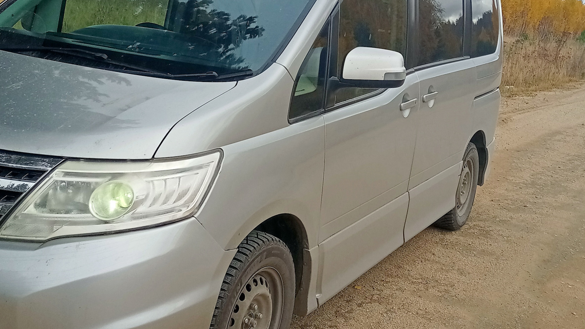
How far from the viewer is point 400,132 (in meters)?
3.68

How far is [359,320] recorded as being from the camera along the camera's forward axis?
12.4ft

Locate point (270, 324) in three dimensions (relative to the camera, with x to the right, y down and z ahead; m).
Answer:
(-0.10, 0.71, 2.93)

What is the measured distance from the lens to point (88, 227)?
2.03 metres

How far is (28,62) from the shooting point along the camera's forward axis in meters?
2.61

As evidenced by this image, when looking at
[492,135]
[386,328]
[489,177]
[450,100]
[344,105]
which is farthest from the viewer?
[489,177]

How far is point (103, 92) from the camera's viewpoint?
237 cm

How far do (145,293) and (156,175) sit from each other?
377 millimetres

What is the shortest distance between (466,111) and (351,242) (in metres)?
1.89

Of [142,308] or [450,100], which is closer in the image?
[142,308]

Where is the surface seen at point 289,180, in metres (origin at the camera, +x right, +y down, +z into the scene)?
(-0.01, 0.07, 2.68)

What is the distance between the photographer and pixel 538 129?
10275 mm

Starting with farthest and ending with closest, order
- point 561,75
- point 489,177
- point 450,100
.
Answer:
1. point 561,75
2. point 489,177
3. point 450,100

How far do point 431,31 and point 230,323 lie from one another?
2416mm

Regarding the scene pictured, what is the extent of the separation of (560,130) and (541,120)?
82 centimetres

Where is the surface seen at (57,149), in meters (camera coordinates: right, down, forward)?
(-0.73, -0.05, 2.04)

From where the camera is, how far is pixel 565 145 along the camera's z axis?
9.25m

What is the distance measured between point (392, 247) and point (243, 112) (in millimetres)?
1850

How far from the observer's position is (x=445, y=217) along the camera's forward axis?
5.28 metres

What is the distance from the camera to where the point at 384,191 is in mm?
3639

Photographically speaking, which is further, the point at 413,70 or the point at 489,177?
the point at 489,177

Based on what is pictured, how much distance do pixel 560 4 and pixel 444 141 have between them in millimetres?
48699

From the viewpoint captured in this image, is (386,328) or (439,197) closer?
(386,328)
